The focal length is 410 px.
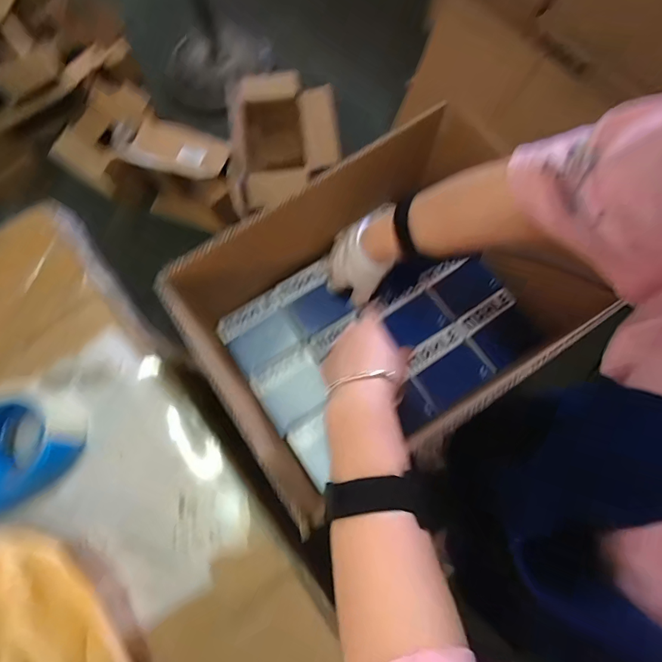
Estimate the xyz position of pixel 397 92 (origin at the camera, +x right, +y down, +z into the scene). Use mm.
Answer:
(250, -895, 1537)

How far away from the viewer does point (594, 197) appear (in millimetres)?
259

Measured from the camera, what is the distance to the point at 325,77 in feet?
5.081

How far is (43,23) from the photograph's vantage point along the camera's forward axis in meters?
1.271

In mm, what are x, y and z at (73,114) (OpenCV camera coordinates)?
(-831, -697, 1319)

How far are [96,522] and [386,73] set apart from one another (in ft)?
5.182

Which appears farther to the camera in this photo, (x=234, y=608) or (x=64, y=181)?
(x=64, y=181)

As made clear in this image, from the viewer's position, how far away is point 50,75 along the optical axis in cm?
128.1

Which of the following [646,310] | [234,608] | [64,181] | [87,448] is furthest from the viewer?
[64,181]

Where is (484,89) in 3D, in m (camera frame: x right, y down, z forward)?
(0.456, -0.719, 1.216)

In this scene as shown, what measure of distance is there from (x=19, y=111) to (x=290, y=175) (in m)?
0.879

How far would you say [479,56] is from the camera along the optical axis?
1109mm

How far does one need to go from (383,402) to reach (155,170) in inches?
43.52

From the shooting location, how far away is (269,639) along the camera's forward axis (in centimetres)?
40.4

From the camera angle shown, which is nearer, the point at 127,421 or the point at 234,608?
the point at 234,608

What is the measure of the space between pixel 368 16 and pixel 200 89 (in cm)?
63.0

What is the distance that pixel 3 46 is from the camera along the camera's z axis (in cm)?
126.4

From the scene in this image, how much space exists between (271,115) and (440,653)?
4.531 ft

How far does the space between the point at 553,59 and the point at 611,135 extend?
3.205 ft

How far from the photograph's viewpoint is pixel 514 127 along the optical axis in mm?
1300

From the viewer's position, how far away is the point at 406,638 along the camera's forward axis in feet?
0.686

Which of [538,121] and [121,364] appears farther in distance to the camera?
[538,121]

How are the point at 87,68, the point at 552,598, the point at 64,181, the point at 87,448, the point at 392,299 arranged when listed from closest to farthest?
the point at 552,598 < the point at 87,448 < the point at 392,299 < the point at 87,68 < the point at 64,181
